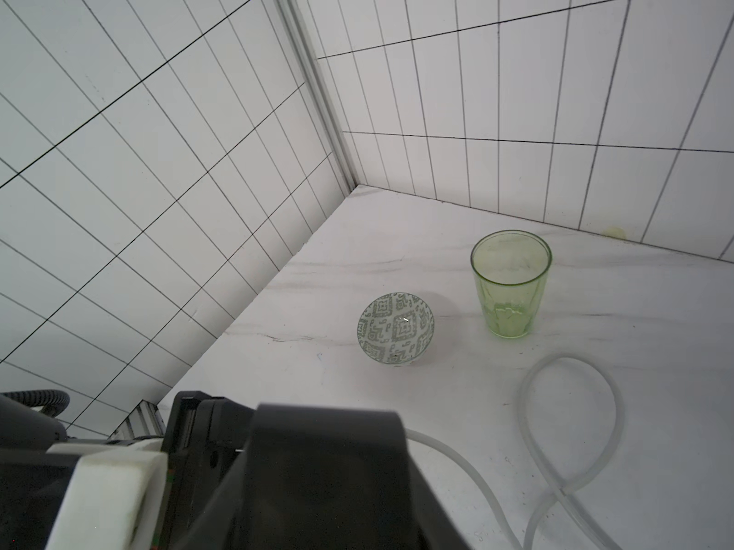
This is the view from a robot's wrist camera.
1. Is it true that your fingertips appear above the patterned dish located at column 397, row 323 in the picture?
No.
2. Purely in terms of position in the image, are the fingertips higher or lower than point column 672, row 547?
Higher.
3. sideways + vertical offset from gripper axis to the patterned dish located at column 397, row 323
12.0 cm to the right, then 21.2 cm down.
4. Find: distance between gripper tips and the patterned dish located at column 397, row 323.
44.1 cm.
